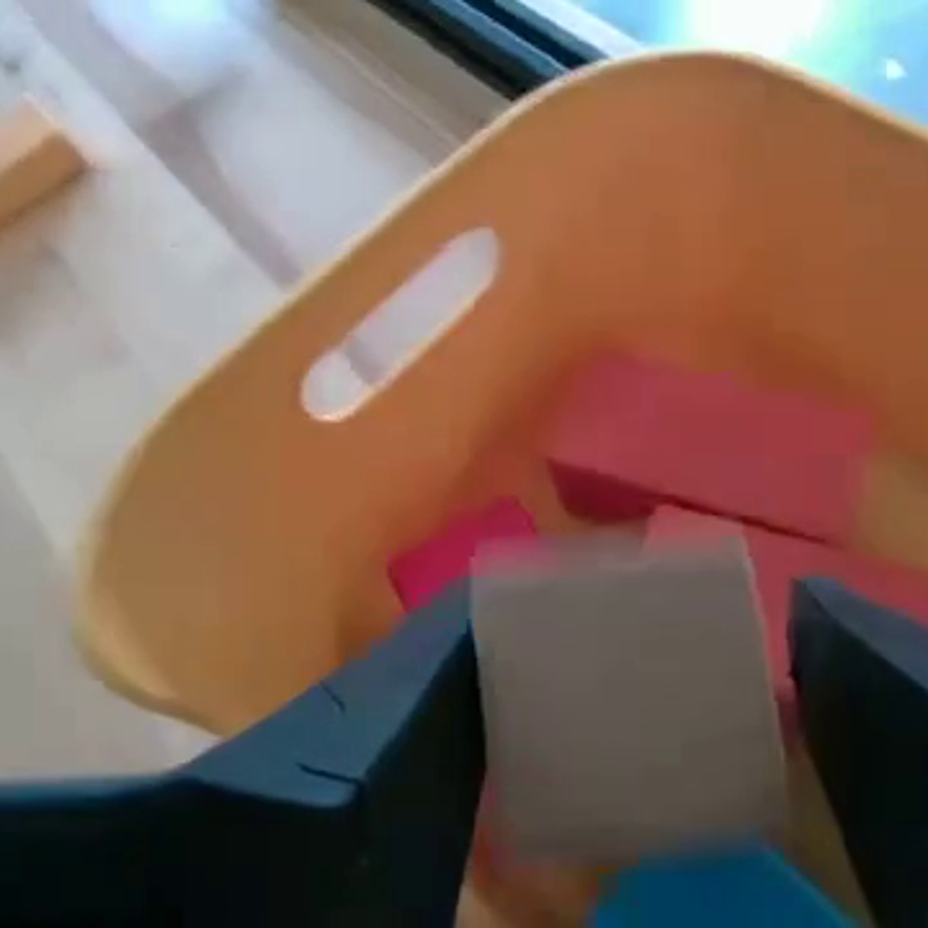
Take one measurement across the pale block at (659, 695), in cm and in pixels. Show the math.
Actual size ≈ 3.0 cm
Edges: (482, 713), (772, 684)
Apparent size = √((772 − 482)² + (713 − 684)²) = 291 px
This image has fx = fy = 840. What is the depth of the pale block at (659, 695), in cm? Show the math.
Distance = focal length × actual size / apparent size = 840 × 3.0 / 291 = 8.7 cm
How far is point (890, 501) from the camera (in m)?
0.184
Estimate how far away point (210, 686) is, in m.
0.132
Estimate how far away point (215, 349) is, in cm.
24.1
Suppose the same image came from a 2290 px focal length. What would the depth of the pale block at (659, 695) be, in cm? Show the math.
Distance = focal length × actual size / apparent size = 2290 × 3.0 / 291 = 23.6 cm
